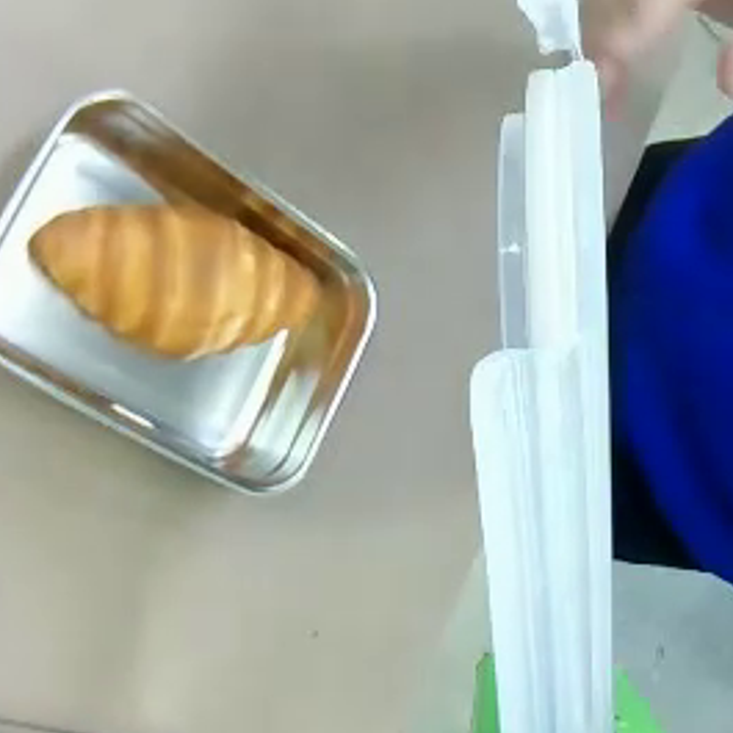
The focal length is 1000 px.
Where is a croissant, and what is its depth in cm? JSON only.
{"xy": [183, 283], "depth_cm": 43.3}
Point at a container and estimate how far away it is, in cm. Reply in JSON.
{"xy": [239, 416], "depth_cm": 50.7}
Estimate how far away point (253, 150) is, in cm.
49.4
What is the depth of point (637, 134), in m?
0.70
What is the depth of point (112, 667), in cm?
46.9
